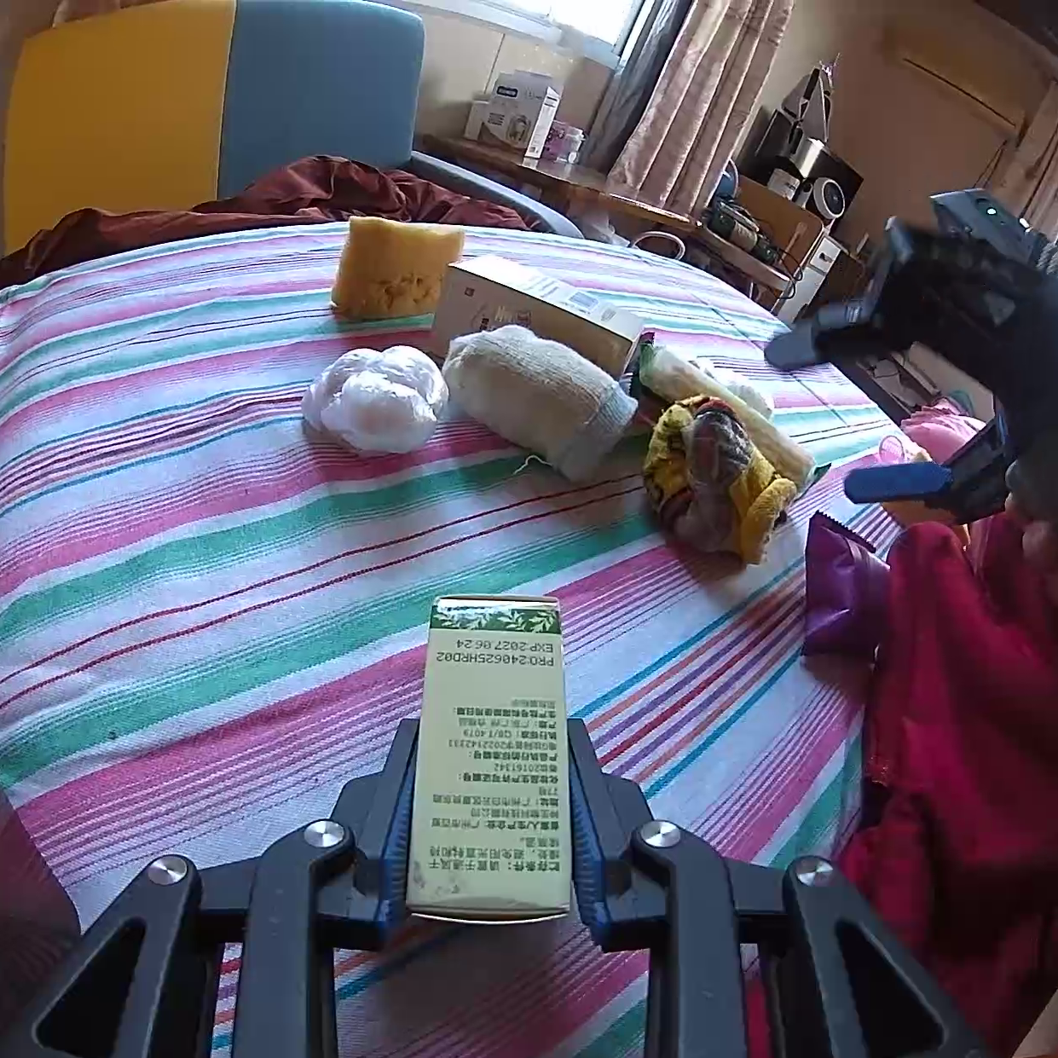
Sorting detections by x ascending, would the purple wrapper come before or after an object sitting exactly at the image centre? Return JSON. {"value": "after"}
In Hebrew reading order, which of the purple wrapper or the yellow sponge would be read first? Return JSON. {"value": "the purple wrapper"}
